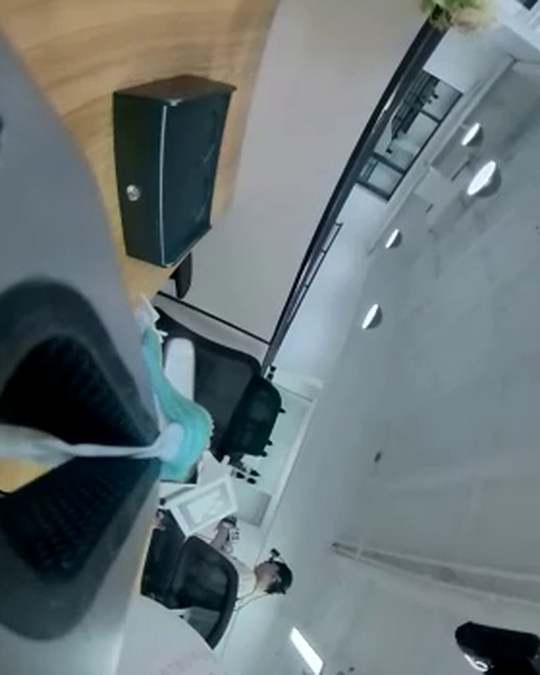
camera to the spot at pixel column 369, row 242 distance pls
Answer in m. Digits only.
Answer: 6.77
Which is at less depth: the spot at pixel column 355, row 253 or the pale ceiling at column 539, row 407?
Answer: pale ceiling at column 539, row 407
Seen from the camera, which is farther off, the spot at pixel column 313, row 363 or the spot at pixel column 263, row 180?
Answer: spot at pixel column 313, row 363
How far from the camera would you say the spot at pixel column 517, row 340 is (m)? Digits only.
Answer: 2.90
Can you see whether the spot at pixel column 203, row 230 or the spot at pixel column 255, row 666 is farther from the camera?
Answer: spot at pixel column 255, row 666
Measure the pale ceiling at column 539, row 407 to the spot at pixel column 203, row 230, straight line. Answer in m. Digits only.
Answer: 3.30
